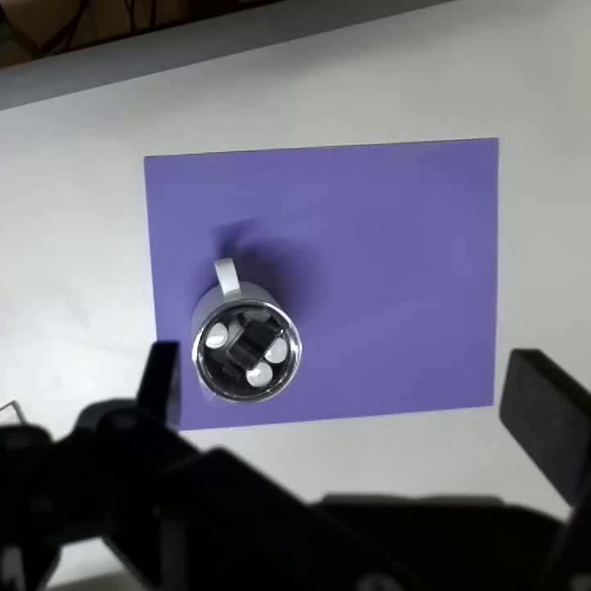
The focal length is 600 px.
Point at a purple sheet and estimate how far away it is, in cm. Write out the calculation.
Pixel: (355, 226)
Edge pixels: (154, 293), (496, 274)
Span in the image = √((496 − 154)² + (293 − 274)²) = 343 px
Physical span ≈ 32.6 cm
Distance = focal length × physical span / span in the image = 600 × 32.6 / 343 = 57.0 cm
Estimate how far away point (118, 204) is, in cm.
53.7
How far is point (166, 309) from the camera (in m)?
0.557
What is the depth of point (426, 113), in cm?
54.6
